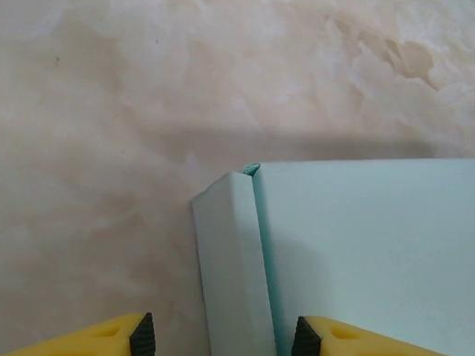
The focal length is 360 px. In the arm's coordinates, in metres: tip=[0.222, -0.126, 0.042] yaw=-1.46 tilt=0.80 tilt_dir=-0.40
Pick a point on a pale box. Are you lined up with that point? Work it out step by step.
Pale box: at (375, 272)
Spot straight below the gripper: (181, 321)
Gap right in the image ≈ 0.052 m
Gap up in the image ≈ 0.016 m
Image right, in the arm's axes = (cos(yaw), sin(yaw)) = (cos(-1.46), sin(-1.46)) = (0.111, -0.994)
Image up, in the arm's axes = (-sin(yaw), cos(yaw)) = (0.994, 0.111)
Move = gap right · image right + gap up · image up = 0.052 · (0.111, -0.994) + 0.016 · (0.994, 0.111) = (0.022, -0.050) m
New position = tip + move = (0.222, -0.126) + (0.022, -0.050) = (0.244, -0.176) m
Distance to move = √(0.022² + (-0.050)²) = 0.055 m
Lined up (within 0.02 m)? 0.055 ≥ 0.02, so no
